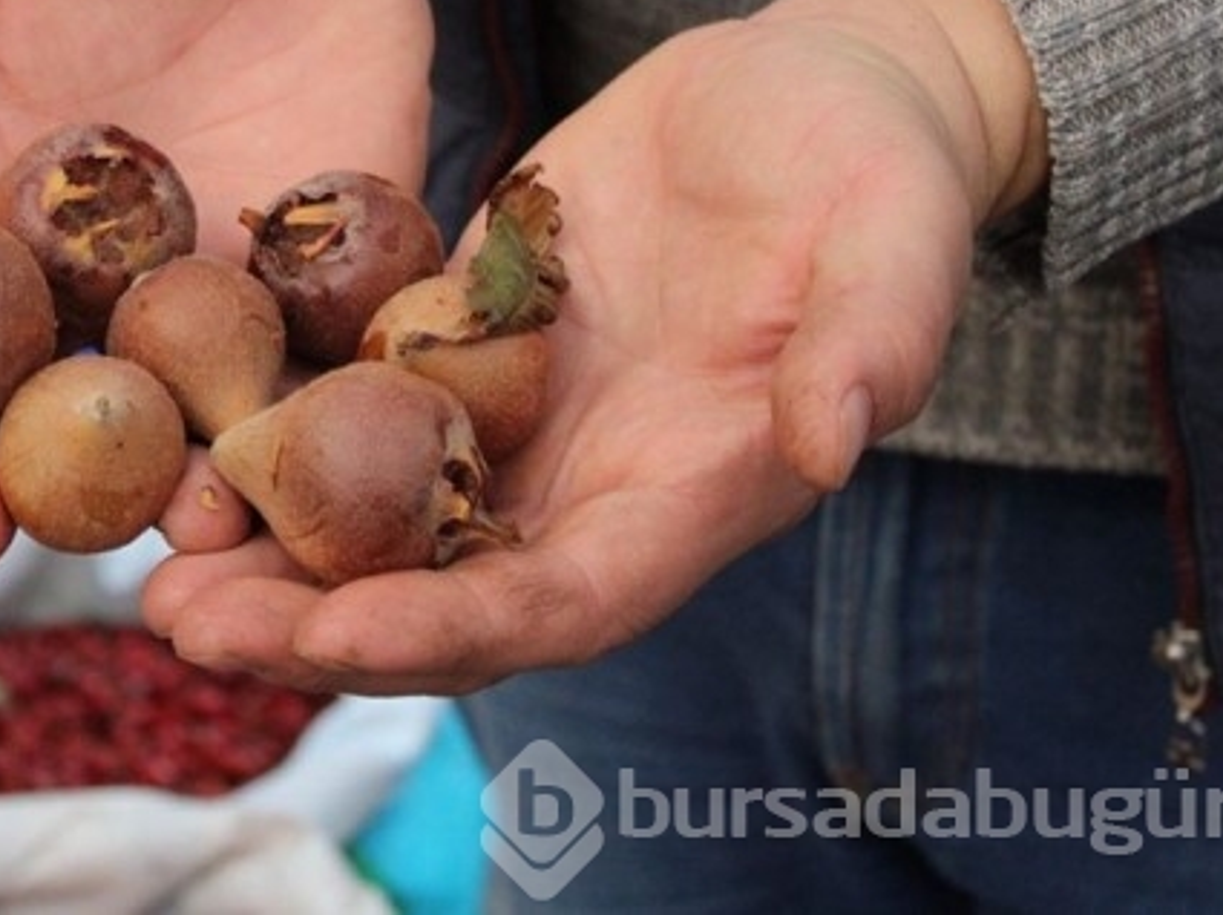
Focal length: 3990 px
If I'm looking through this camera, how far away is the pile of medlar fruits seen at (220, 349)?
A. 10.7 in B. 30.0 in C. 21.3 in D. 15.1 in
B
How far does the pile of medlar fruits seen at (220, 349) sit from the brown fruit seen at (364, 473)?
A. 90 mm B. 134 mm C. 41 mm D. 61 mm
D
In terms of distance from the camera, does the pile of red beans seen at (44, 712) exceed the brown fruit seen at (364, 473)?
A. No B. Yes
B
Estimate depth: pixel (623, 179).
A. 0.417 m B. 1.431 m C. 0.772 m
C
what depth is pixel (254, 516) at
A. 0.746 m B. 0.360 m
A
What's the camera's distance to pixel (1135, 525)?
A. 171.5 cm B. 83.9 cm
B
